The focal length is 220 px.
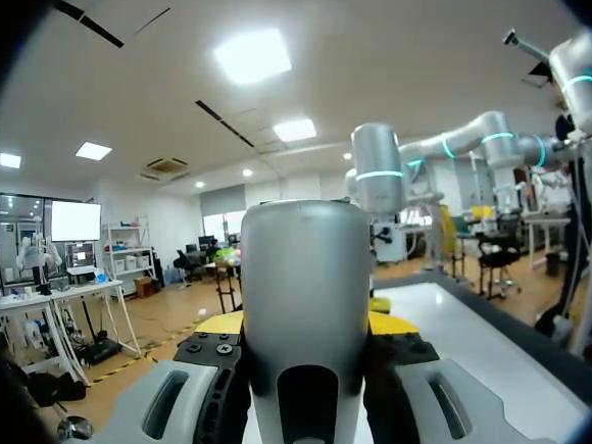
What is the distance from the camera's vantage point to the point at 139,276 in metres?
3.735

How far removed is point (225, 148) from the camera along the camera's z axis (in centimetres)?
358.7

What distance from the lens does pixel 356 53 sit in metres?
1.596

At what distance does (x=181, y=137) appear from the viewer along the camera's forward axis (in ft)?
9.120

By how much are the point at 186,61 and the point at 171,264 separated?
4673mm

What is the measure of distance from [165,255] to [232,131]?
3524 millimetres

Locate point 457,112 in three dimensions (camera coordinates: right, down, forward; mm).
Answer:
(2684, -1857, 2531)

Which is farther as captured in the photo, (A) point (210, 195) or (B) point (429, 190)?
(A) point (210, 195)

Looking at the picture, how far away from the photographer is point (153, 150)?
290.7 centimetres

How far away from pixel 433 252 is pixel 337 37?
7.652 feet

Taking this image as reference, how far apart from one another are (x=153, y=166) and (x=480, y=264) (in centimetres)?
535.3

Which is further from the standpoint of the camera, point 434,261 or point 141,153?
point 141,153

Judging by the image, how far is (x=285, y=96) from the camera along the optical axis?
2339mm

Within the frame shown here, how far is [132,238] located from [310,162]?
14.664ft

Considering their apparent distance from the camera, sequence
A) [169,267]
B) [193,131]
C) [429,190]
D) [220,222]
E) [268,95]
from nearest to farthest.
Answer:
[429,190] < [268,95] < [193,131] < [169,267] < [220,222]

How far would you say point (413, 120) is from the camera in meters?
3.012

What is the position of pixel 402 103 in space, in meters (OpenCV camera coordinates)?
(1.515, -1.724, 2.512)

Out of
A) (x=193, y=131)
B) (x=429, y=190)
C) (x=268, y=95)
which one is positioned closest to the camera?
(x=429, y=190)

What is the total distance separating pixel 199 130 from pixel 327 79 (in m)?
1.913

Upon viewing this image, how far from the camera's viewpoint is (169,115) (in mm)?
2163

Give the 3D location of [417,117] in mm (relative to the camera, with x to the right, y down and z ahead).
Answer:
(2007, -1751, 2889)

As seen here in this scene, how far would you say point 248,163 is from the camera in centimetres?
437.3
